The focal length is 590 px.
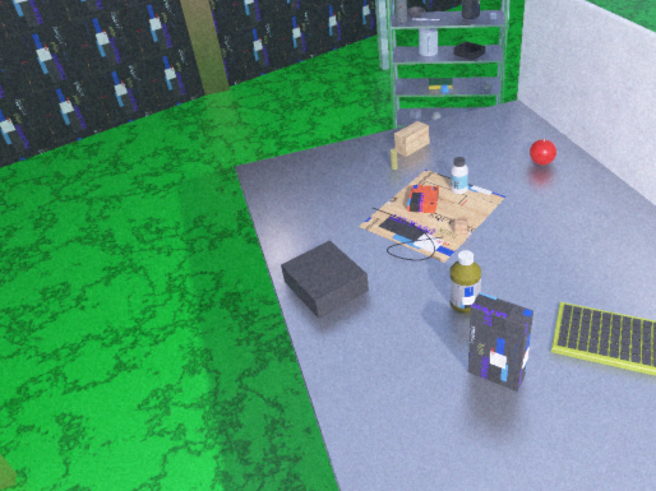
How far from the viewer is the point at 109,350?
221.0 cm

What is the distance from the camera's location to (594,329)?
3.645 feet

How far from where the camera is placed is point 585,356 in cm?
107.3

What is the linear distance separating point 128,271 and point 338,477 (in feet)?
5.843

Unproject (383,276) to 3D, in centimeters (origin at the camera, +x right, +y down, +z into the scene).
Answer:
(12.5, 6.8, 132.9)

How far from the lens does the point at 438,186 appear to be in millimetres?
1522

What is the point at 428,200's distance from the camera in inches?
58.27

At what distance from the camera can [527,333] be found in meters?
0.973

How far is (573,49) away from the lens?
5.056 feet

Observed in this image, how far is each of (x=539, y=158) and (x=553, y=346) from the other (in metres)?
0.646

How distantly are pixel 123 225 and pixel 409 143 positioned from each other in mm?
1607

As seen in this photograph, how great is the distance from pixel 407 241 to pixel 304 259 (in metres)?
0.257

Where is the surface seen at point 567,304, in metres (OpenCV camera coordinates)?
(0.489, 0.121, 1.174)

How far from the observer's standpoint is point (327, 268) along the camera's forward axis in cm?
129.3

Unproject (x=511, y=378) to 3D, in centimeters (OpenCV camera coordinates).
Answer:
(32.6, 23.7, 103.8)

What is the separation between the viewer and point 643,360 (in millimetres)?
1042

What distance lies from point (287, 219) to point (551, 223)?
66.1cm

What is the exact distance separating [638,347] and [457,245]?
45.9 centimetres
